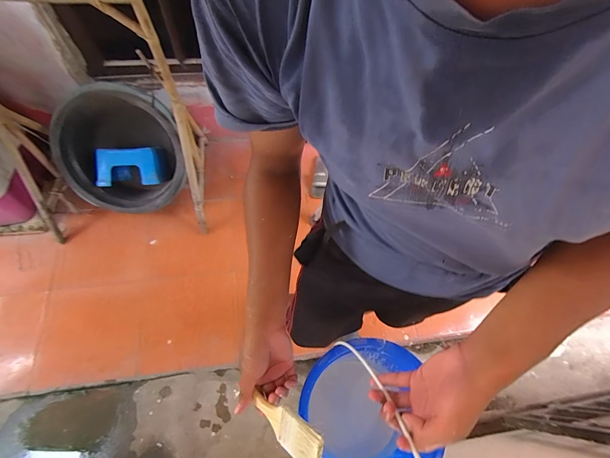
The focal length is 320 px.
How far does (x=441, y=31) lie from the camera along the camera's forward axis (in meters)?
0.165

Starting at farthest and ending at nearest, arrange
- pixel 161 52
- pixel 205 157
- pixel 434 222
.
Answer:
1. pixel 205 157
2. pixel 161 52
3. pixel 434 222

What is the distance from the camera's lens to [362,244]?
47.3 centimetres

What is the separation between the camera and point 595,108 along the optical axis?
6.44 inches

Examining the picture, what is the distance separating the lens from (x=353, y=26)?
7.46 inches

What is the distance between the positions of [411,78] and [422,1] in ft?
0.133

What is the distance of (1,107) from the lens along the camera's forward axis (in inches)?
45.85

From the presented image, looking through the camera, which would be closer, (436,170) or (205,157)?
(436,170)

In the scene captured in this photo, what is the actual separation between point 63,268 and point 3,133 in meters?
0.559

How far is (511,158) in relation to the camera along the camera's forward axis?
0.201 m

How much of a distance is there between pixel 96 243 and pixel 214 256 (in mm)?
504

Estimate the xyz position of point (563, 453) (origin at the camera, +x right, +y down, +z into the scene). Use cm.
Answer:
(70.3, 60.9, 85.7)

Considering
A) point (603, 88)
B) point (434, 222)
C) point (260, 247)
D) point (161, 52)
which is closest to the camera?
point (603, 88)

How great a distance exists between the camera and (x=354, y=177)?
285 millimetres

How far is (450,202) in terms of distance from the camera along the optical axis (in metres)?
0.254

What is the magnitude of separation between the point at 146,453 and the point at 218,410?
0.873ft

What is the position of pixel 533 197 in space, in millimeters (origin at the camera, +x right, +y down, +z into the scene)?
(157, -21, 217)

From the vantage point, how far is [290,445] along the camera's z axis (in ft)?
1.390

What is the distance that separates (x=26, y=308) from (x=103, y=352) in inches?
13.26

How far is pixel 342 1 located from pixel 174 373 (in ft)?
4.436

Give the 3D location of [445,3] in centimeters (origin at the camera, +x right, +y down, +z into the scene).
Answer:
(6.7, -10.8, 15.1)

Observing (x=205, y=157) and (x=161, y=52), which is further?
(x=205, y=157)

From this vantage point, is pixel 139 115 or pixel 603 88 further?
pixel 139 115
